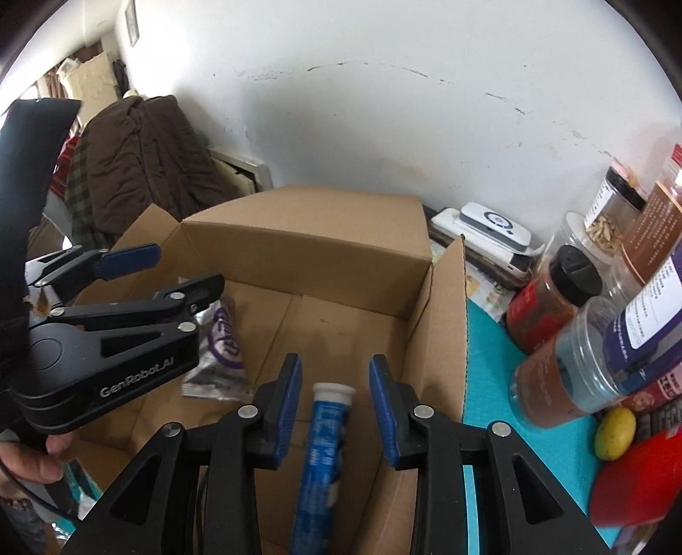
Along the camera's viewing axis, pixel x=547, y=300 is 17.7 centimeters out.
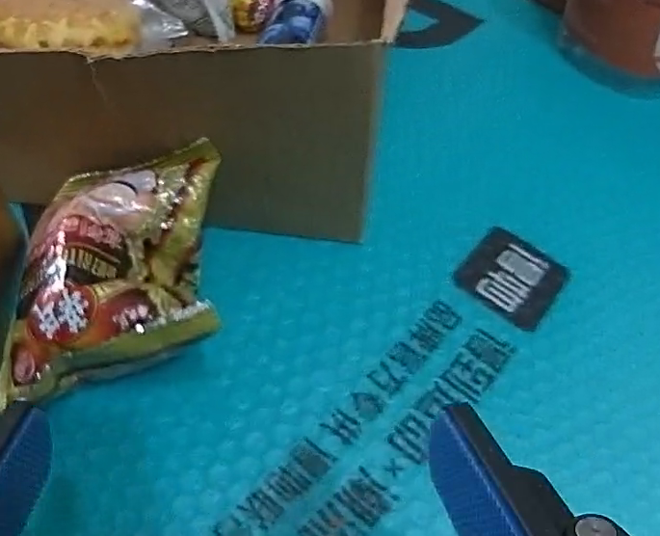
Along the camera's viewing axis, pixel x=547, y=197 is 25.1 centimeters out.
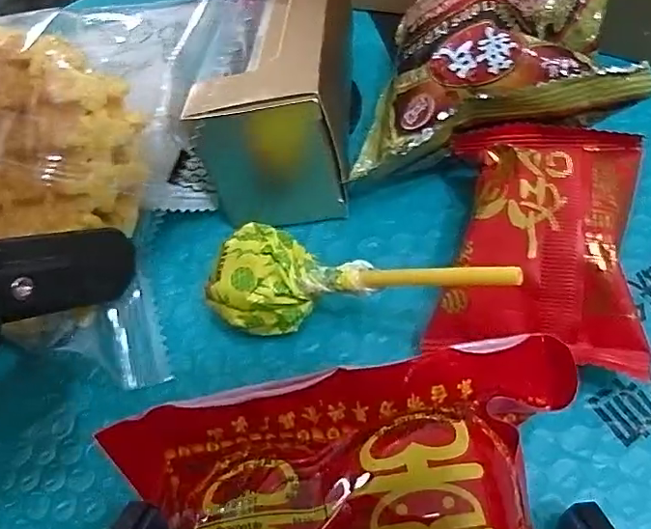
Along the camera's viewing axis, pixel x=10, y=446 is 14.2 centimeters out.
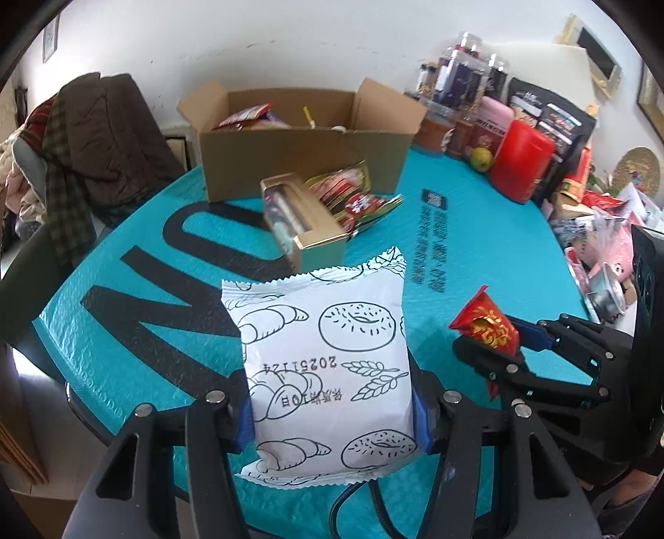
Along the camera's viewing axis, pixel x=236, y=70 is 51.4 centimeters out.
